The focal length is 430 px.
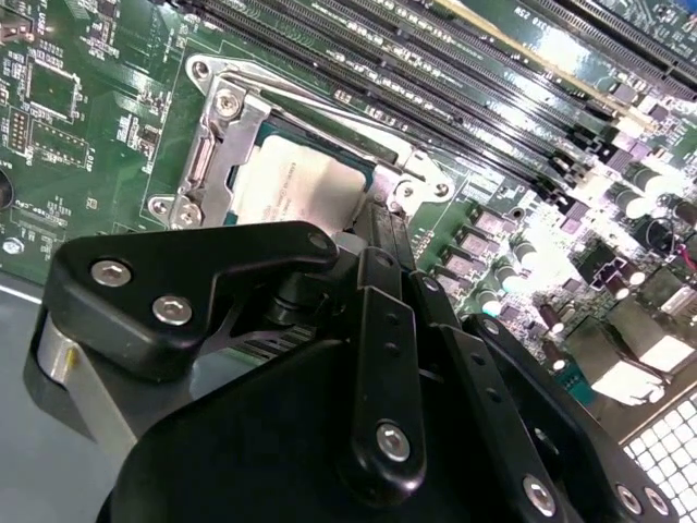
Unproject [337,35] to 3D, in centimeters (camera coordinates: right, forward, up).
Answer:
(-0.3, 13.5, 7.0)

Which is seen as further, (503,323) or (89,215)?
(503,323)

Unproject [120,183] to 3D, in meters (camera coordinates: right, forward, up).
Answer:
(-0.088, 0.166, 0.029)

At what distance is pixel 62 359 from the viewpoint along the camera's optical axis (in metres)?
0.075

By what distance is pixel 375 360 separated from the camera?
8.0 centimetres

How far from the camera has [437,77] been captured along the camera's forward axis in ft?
0.463

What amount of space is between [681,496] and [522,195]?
12.2 centimetres

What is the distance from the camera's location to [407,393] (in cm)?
7.5

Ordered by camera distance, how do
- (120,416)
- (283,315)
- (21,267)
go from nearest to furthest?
(120,416) → (283,315) → (21,267)

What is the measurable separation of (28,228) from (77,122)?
56mm

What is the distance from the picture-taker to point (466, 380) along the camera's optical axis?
0.287ft

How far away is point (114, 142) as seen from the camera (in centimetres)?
15.7

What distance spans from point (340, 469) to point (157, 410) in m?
0.031

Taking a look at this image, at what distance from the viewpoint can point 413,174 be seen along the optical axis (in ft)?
0.520

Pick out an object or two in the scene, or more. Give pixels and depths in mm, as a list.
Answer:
- cpu (295,185): 156 mm

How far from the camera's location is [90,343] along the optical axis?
0.071 m

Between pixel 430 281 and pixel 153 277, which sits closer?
pixel 153 277

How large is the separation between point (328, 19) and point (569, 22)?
0.243 feet
